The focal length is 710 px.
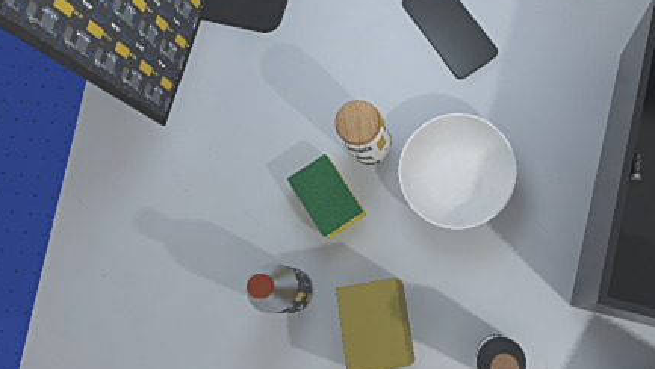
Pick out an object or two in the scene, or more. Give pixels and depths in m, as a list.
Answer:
- box [375, 327]: 0.919 m
- bottle [499, 362]: 0.754 m
- jar [363, 132]: 0.934 m
- phone [450, 27]: 1.063 m

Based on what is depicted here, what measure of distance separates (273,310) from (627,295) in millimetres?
479

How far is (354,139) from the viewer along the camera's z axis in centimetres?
93.4

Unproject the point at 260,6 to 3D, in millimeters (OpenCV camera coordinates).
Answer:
(-100, -276, 1127)

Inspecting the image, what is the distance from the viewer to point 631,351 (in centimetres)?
93.8

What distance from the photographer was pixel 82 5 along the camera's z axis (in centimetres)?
79.3

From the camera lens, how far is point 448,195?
3.355 ft

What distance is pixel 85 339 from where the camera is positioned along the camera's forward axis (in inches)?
43.11

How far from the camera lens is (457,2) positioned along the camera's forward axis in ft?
3.504

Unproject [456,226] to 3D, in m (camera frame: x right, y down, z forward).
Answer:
(0.177, 0.057, 0.971)

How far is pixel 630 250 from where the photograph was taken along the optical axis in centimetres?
95.8

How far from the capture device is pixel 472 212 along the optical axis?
998 millimetres
